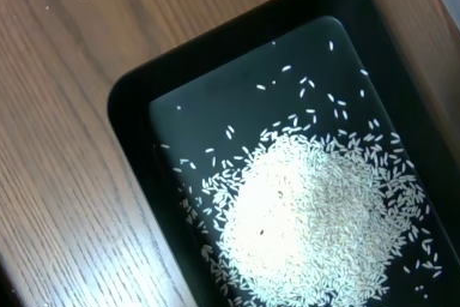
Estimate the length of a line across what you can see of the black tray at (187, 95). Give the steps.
Real size ≈ 19.7 cm
Opposite edges: (188, 281), (448, 153)
Size in pixels = sqrt((448 - 188)^2 + (281 - 153)^2) = 290 px
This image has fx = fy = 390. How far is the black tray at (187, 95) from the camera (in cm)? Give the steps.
Distance from the camera = focal length * real size / size in pixels = 390 * 19.7 / 290 = 26.5 cm
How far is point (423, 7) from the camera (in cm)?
28.0
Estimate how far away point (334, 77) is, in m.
0.281
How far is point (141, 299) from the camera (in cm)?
29.2
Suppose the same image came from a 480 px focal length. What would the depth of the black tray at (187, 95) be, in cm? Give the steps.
Distance from the camera = focal length * real size / size in pixels = 480 * 19.7 / 290 = 32.6 cm
